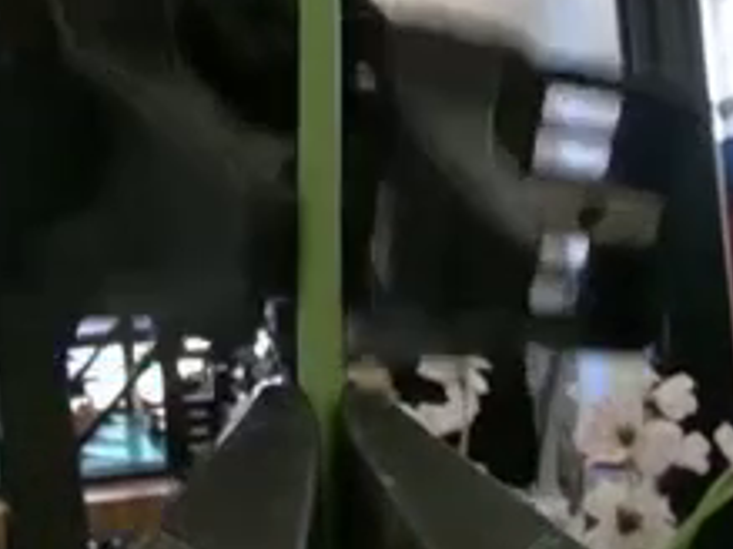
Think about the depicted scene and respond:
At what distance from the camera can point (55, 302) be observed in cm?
16.9

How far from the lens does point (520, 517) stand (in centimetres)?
8.0

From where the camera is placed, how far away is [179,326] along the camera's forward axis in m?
0.150

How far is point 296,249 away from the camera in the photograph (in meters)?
0.124

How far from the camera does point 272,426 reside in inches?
3.77

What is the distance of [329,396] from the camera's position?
106 millimetres

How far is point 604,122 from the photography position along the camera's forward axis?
0.235 m

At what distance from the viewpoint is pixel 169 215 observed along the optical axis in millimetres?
149
